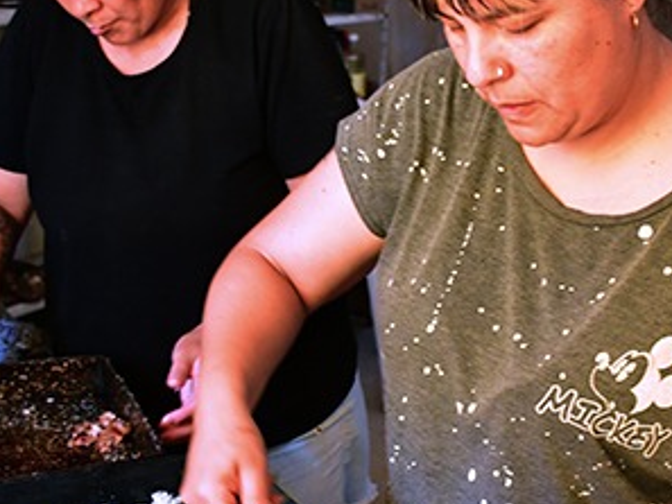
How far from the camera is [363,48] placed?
6304 millimetres

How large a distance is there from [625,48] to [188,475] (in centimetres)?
69

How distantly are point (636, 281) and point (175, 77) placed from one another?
1179mm

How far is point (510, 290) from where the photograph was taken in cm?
159

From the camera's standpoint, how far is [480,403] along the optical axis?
5.23 ft

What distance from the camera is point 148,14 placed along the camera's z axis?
8.12 ft

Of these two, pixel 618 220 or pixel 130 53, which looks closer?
pixel 618 220

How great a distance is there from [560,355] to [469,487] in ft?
0.66

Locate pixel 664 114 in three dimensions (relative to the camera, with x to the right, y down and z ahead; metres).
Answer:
(0.35, -0.15, 1.55)

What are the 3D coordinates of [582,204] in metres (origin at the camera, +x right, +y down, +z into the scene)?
(0.26, -0.05, 1.57)

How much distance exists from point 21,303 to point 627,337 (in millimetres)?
2761

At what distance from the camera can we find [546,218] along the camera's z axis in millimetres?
1586

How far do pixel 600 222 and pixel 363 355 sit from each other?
4.29m

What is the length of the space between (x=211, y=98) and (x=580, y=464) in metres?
1.14

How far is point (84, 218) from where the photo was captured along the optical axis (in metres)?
2.51

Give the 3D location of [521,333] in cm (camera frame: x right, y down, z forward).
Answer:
(20, 9, 157)

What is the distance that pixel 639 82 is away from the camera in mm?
1553

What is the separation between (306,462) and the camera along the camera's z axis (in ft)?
8.14

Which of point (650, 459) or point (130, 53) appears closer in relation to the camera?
point (650, 459)

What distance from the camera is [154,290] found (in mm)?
2496
